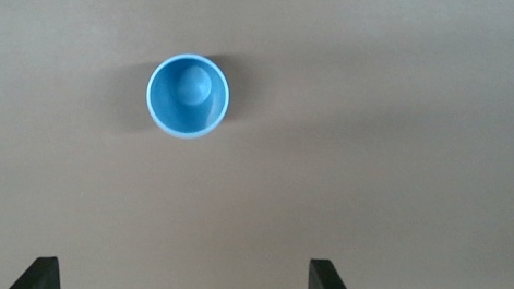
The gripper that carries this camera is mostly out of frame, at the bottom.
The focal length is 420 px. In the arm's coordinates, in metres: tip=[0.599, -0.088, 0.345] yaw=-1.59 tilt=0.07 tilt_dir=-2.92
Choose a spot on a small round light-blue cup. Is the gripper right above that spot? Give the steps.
Small round light-blue cup: at (187, 87)
Where the gripper would land: (197, 131)
Error right in the image ≈ -0.010 m
Error up in the image ≈ 0.053 m
Image right, in the arm's axes = (cos(yaw), sin(yaw)) = (cos(-1.59), sin(-1.59)) = (-0.019, -1.000)
Image up, in the arm's axes = (-sin(yaw), cos(yaw)) = (1.000, -0.019)
Move = error right × image right + error up × image up = -0.010 × (-0.019, -1.000) + 0.053 × (1.000, -0.019) = (0.053, 0.009) m
New position = tip + move = (0.599, -0.088) + (0.053, 0.009) = (0.652, -0.079) m
Length of the move = √(0.053² + 0.009²) = 0.054 m
Lined up (within 0.02 m)? 0.054 ≥ 0.02, so no
